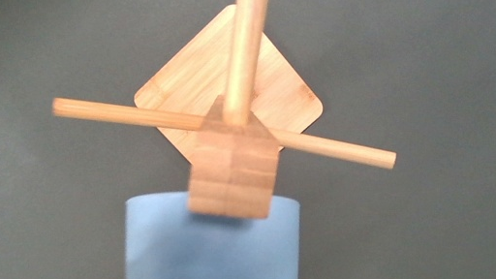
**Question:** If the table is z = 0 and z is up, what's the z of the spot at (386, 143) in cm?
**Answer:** 0.0 cm

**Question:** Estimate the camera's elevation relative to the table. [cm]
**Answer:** 45.4 cm

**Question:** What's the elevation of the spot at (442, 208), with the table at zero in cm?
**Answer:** 0.0 cm

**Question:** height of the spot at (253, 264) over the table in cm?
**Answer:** 32.4 cm

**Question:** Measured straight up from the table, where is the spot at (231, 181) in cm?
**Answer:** 34.6 cm

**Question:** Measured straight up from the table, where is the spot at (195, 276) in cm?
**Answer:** 32.6 cm

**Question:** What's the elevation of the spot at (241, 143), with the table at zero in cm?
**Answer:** 34.5 cm

